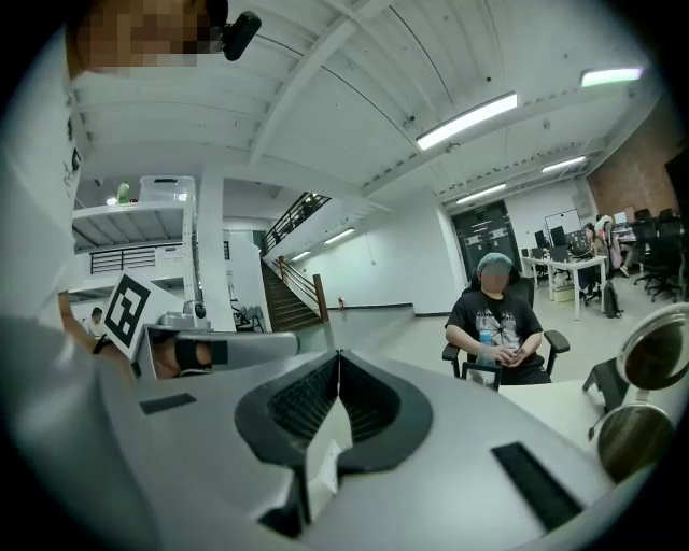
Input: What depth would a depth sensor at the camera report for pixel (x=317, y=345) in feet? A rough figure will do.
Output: That's 8 ft.
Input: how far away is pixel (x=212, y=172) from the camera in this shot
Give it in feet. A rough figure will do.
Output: Approximately 4 ft.
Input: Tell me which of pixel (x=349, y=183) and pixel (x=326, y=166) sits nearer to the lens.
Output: Pixel (x=326, y=166) is closer.
